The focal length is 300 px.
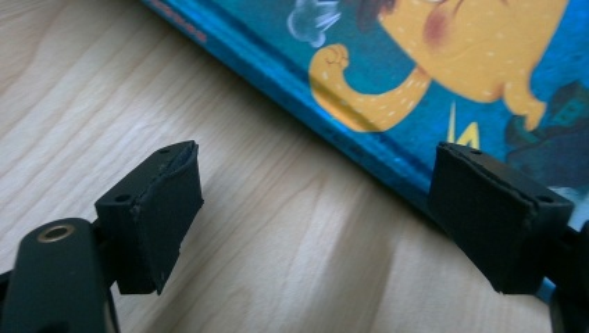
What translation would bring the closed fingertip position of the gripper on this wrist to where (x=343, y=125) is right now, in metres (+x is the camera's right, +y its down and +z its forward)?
(0.014, -0.011, 0.005)

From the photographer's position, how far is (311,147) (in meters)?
0.122

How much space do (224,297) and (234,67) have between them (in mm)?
83

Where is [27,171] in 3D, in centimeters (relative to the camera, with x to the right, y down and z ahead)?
(-8.5, 0.1, 9.5)

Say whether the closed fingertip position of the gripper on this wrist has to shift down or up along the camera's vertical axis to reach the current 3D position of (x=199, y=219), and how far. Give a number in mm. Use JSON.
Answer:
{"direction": "down", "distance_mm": 22}

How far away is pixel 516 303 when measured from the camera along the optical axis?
0.112m

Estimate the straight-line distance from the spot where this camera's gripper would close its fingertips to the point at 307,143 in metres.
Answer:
0.015

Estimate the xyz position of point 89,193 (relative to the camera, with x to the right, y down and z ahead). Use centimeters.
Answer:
(-6.6, 0.9, 9.6)

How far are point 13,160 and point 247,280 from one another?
84 millimetres

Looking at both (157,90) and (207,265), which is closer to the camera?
(207,265)

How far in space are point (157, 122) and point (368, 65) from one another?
0.260 ft

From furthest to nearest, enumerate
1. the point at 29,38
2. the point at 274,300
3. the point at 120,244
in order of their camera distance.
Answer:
the point at 29,38, the point at 274,300, the point at 120,244

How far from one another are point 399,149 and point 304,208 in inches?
1.58

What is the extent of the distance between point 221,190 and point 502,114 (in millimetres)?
100

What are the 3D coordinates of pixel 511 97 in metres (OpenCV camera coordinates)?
(0.077, -0.024, 0.106)

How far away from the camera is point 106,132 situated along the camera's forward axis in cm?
10.6

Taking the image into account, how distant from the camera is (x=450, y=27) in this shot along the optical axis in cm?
10.1

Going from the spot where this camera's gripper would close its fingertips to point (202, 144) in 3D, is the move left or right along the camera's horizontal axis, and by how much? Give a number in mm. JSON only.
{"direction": "left", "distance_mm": 39}

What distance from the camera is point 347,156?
0.386 ft

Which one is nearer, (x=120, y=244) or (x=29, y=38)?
(x=120, y=244)

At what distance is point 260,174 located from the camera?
0.112m

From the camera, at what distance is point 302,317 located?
9.4 centimetres

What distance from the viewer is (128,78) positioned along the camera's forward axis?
0.117m

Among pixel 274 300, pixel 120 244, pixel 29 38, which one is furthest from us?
pixel 29 38

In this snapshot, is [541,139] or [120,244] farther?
[541,139]

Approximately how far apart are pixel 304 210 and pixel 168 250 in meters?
0.050

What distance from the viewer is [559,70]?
0.105 meters
